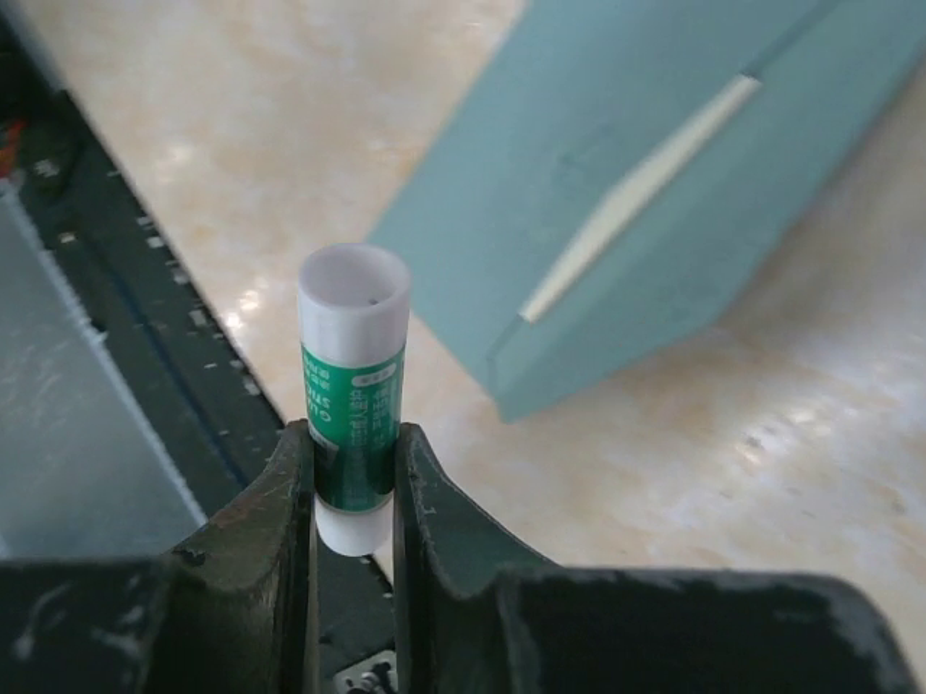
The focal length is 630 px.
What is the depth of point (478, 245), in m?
0.307
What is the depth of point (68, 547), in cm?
60.4
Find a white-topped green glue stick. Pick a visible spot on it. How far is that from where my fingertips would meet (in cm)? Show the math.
Where the fingertips would meet: pixel (362, 437), depth ≈ 14.9 cm
White-topped green glue stick: pixel (350, 275), depth ≈ 10.7 cm
Forward = object depth − fingertip depth = 10.7 − 14.9 = -4.2 cm
Right of the fingertips ≈ -0.1 cm
Down from the fingertips ≈ -3.3 cm
Total distance = √(forward² + right² + down²) = √((-4.2)² + (-0.1)² + (-3.3)²) = 5.3 cm
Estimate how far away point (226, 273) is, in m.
0.411
